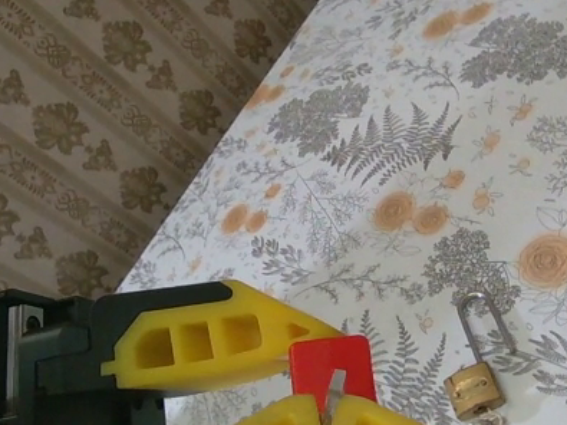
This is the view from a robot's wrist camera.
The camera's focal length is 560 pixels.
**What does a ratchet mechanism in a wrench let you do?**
Turn a fastener without repositioning the wrench

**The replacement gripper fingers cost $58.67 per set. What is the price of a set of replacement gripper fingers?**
$58.67 per set

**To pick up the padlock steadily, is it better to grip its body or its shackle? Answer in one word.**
Body

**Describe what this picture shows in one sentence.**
A yellow and black gripper holds a red item with a metal part over a surface printed with flowers and ferns, where a brass padlock with a long shackle lies.

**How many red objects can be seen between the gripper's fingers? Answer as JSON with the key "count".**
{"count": 1}

**What's the z-distance of the point at (330, 363) from the camera? A rough figure will do.**
About 137mm.

